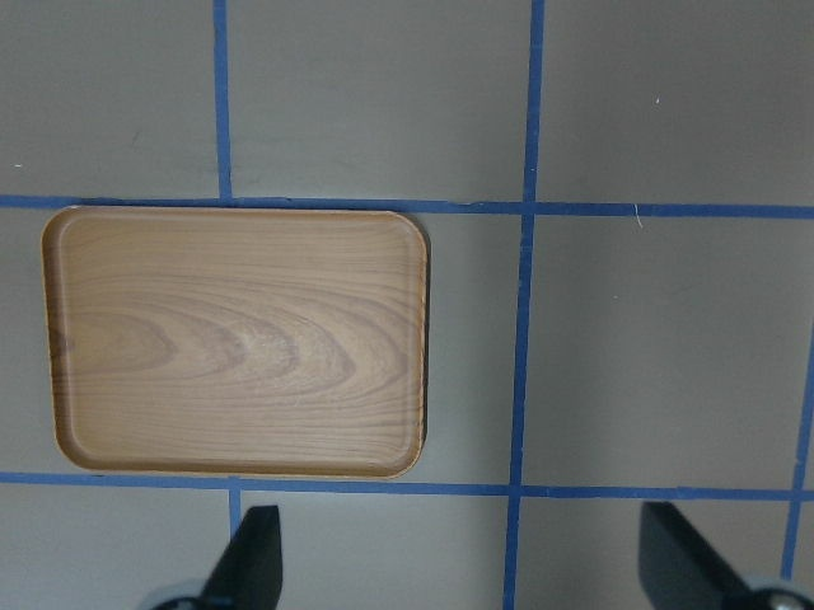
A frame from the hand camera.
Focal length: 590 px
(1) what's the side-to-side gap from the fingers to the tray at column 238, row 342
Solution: left by 15.6 cm
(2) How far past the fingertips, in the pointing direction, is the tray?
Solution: 33.1 cm
